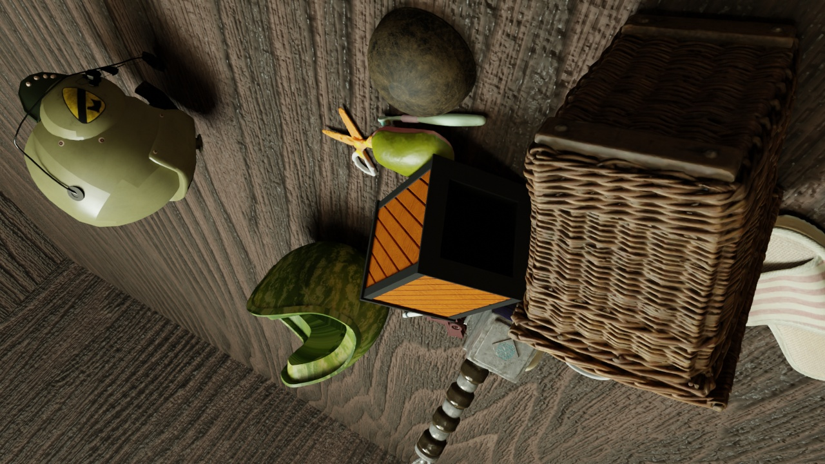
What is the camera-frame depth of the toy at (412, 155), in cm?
72.5
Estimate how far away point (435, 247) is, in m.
0.66
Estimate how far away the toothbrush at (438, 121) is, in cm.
69.6
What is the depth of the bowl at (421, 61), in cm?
62.1
